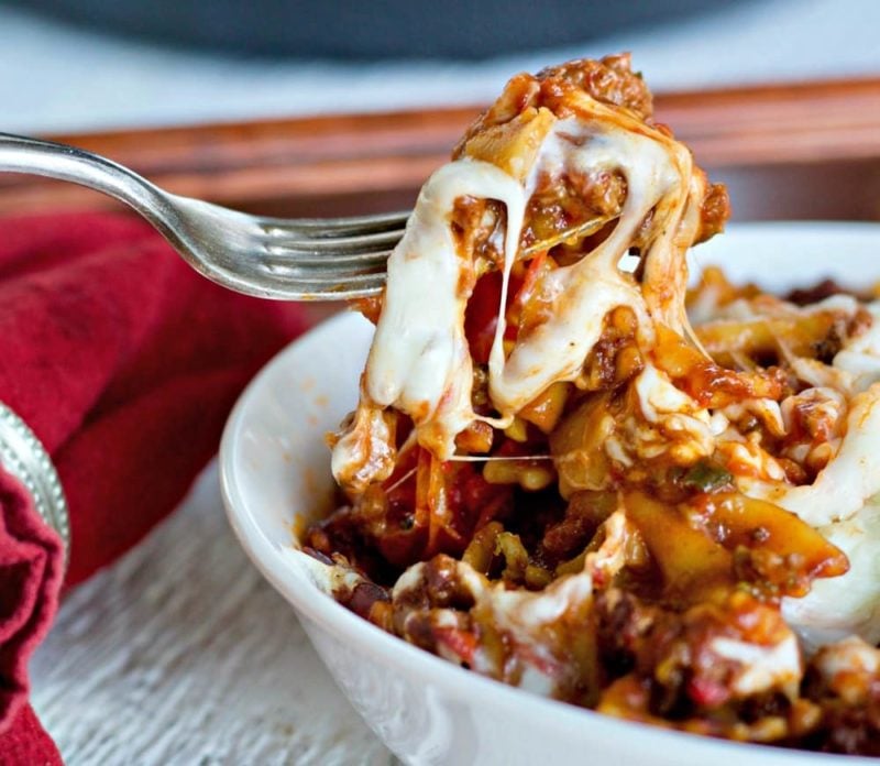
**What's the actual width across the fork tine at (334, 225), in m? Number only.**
0.004

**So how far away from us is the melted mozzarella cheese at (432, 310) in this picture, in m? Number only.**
0.352

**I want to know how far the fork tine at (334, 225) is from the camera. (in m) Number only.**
0.405

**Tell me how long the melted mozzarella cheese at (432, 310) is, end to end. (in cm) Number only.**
6.5

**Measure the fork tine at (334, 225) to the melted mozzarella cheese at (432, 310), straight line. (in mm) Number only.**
61

